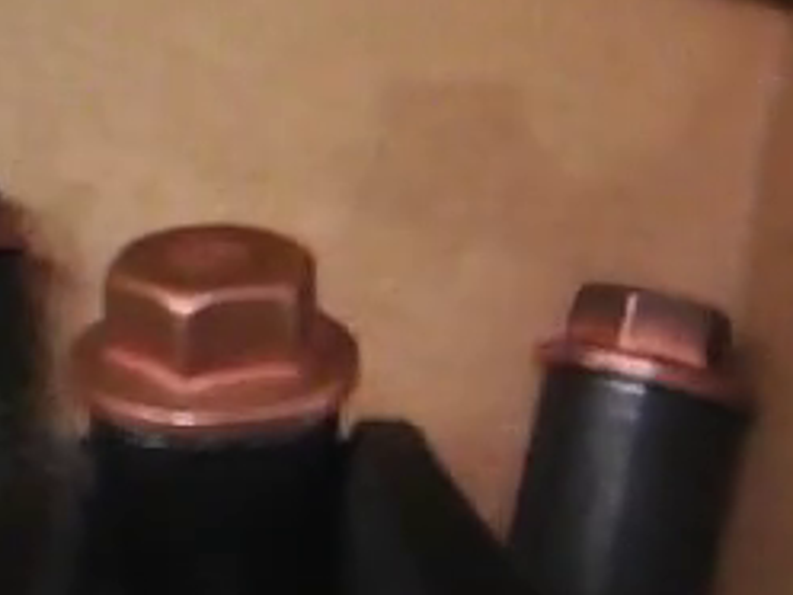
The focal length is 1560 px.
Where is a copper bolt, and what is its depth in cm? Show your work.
Position in the image: (212, 343)
Opposite edges: (215, 225), (215, 436)
Span in the image = 436 - 225 = 211 px
Real span ≈ 1.4 cm
Depth = focal length · real span / span in the image = 1560 · 1.4 / 211 = 10.4 cm
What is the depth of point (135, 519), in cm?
10.4
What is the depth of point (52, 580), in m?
0.098
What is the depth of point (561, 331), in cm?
14.7
